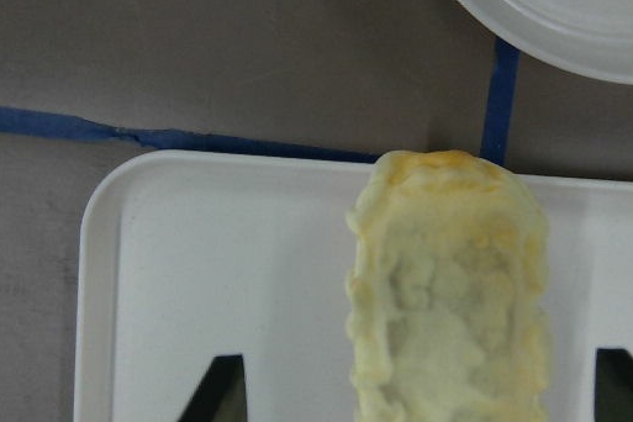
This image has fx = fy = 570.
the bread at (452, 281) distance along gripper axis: 2.6 cm
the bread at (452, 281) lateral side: Right
